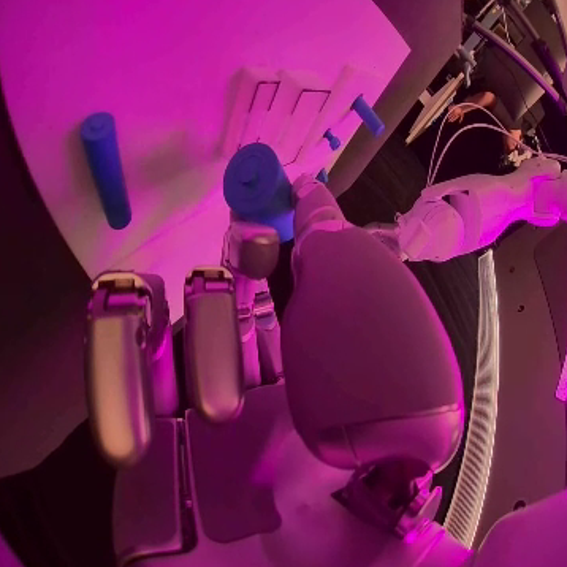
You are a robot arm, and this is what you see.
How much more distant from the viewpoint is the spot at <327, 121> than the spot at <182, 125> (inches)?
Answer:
approx. 4.0 inches
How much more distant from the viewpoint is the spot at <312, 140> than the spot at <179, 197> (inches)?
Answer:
approx. 2.7 inches
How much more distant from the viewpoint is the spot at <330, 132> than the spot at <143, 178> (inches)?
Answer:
approx. 4.4 inches
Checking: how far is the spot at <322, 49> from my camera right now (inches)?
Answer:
approx. 4.4 inches
